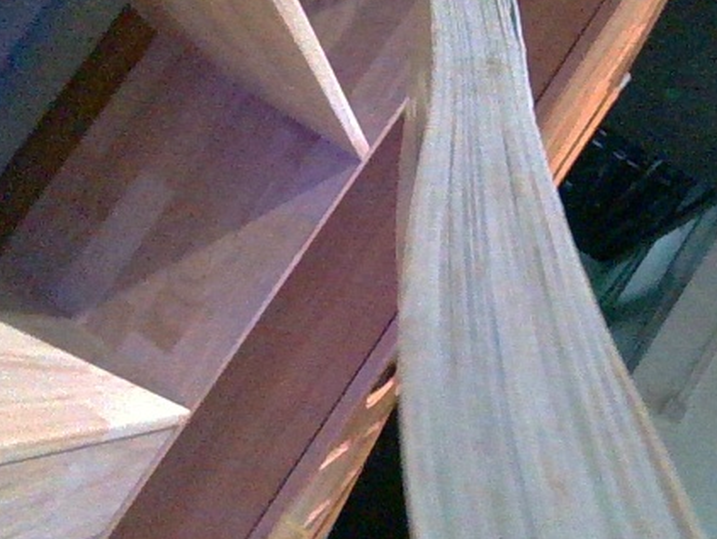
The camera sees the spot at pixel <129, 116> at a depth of 79 cm.
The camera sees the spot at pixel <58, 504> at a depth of 54 cm.
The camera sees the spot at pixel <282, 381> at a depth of 82 cm.
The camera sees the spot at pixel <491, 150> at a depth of 9 cm.
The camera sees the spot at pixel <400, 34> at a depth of 77 cm.
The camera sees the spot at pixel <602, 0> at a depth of 92 cm.
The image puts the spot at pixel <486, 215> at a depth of 8 cm.
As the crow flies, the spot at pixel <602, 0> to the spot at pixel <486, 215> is 98 cm.
